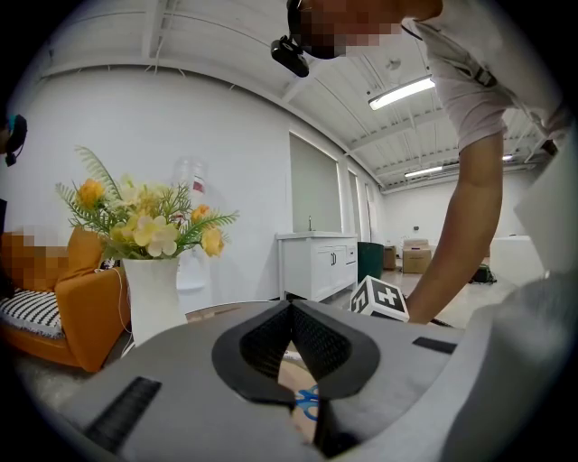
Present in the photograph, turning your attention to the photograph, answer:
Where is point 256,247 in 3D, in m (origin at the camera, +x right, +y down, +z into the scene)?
(-0.333, 0.173, 1.358)

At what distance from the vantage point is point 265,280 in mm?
1385

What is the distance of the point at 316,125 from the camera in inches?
80.86

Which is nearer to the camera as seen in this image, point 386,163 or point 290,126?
point 290,126

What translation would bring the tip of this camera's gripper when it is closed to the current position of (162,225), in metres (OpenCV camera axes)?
(-0.144, -0.059, 0.005)

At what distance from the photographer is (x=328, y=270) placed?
51.03 inches

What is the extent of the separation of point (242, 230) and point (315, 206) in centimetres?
129.8

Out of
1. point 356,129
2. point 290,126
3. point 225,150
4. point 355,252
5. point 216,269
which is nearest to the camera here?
point 216,269

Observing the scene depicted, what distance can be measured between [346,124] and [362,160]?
1457mm

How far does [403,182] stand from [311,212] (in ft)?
14.77

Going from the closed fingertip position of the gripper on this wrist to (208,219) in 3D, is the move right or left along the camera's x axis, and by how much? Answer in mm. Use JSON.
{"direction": "left", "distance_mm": 104}

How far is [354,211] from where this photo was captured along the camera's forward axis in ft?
10.34

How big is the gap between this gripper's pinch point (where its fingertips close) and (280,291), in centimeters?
149.1

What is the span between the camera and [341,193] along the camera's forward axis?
2.79 m

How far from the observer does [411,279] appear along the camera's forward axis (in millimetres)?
1754

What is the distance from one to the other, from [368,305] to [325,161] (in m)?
2.90

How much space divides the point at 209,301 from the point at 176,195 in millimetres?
886

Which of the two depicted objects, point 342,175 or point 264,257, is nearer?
point 264,257

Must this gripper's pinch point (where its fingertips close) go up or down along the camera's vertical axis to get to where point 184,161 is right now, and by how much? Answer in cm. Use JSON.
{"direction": "up", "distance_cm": 54.4}

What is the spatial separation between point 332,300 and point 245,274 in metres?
1.05

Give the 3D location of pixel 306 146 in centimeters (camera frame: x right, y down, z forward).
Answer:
(30.2, -150.6, 219.9)

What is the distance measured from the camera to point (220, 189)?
117.4 cm

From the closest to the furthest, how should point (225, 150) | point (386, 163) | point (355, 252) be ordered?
point (225, 150) → point (355, 252) → point (386, 163)

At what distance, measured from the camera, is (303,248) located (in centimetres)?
122.6

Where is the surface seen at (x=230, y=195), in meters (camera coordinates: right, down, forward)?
(-0.567, -0.342, 1.231)

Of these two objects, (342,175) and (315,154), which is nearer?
(315,154)

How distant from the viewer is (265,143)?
154.8 centimetres
